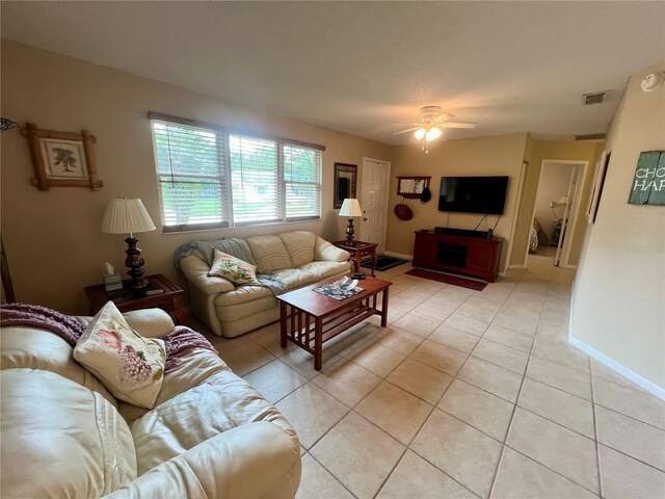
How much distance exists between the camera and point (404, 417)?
1720 mm

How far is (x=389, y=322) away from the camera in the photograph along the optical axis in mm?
2939

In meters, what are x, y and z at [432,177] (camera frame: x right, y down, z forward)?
(1.93, -1.39, 5.11)

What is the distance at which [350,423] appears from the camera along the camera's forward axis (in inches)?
65.5

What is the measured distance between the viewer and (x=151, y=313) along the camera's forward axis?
1.75m

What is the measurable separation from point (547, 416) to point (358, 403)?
1234 mm

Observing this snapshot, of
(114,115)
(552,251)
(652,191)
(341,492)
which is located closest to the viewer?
(341,492)

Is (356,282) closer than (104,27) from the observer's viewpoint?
No

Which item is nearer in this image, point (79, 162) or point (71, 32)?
point (71, 32)

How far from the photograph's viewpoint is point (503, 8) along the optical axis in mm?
1448

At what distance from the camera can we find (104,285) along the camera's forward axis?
7.59 feet

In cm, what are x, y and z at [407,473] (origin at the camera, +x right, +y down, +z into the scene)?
(39, 117, 138)

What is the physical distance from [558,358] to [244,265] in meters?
3.09

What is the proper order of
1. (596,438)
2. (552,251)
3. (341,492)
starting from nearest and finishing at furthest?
(341,492) → (596,438) → (552,251)

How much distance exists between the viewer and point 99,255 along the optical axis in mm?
2402

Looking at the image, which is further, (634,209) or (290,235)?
(290,235)

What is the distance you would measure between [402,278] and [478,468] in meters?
3.17

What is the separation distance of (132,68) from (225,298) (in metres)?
2.15

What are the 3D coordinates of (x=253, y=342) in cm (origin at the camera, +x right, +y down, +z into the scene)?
(-76, 89, 253)

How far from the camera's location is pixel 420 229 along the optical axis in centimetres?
540

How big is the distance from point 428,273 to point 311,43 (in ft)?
12.8

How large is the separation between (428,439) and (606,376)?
1.72 metres

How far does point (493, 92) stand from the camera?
100 inches
